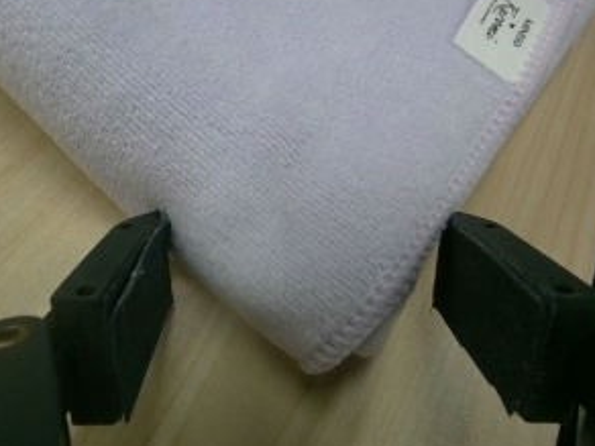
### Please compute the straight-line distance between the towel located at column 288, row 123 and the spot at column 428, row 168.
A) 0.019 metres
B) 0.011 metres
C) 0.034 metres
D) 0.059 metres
C

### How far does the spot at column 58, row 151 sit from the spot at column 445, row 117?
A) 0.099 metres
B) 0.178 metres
A

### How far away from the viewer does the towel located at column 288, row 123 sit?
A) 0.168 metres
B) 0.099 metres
B

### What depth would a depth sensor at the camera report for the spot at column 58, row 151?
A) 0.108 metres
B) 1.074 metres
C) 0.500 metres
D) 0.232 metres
A

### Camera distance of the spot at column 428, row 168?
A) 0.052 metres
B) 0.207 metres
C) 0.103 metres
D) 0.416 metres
C

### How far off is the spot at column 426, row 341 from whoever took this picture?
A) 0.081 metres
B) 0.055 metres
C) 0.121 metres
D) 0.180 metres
C

